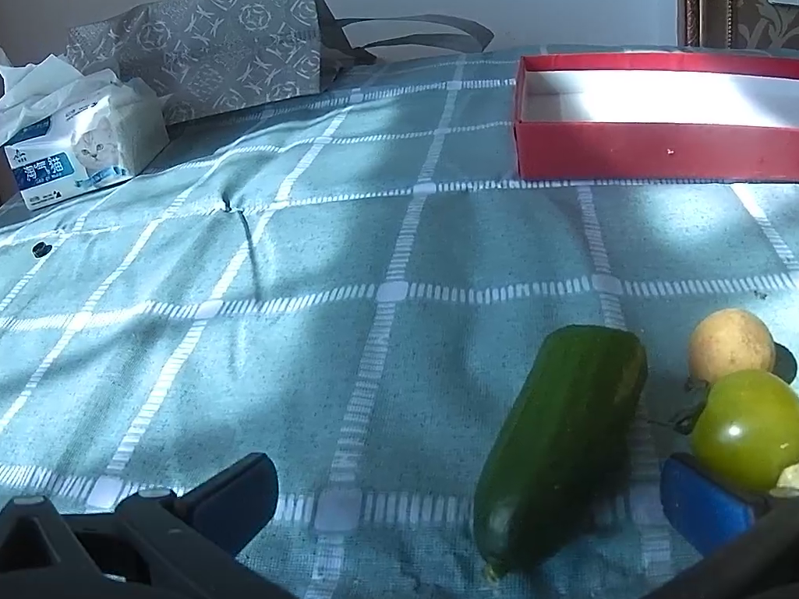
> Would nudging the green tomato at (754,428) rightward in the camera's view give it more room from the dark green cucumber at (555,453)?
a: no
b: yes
b: yes
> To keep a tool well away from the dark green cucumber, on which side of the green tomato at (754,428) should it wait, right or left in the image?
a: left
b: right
b: right
